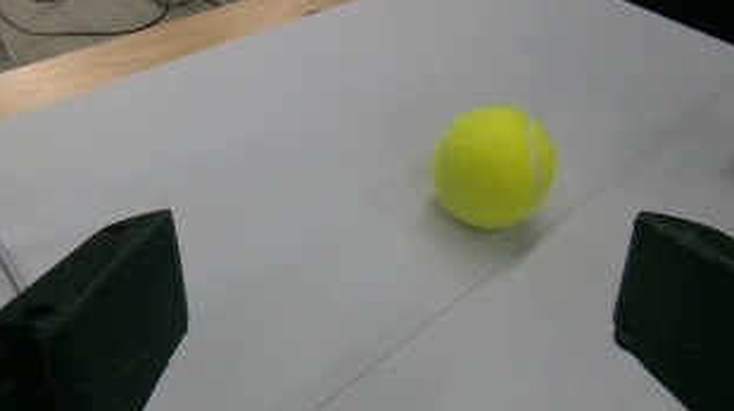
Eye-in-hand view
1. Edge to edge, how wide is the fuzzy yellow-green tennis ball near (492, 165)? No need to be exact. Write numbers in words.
Six centimetres.
